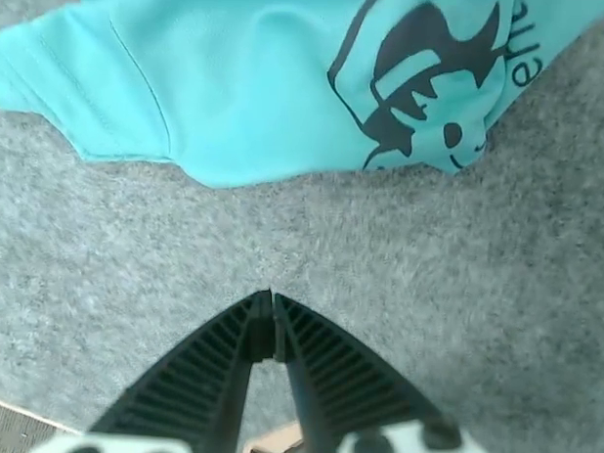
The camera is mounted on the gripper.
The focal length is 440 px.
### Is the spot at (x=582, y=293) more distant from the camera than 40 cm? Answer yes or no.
No

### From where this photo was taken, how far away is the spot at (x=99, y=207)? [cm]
Approximately 22.8 cm

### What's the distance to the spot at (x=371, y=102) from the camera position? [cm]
Approximately 18.5 cm

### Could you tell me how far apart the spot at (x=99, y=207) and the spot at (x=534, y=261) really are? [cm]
Approximately 22.6 cm

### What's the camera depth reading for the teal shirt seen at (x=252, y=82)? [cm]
Approximately 17.8 cm

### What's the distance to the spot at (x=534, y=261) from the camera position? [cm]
Approximately 22.8 cm

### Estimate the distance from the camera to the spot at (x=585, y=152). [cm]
Approximately 21.4 cm

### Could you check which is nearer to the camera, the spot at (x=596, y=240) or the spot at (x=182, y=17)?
The spot at (x=182, y=17)

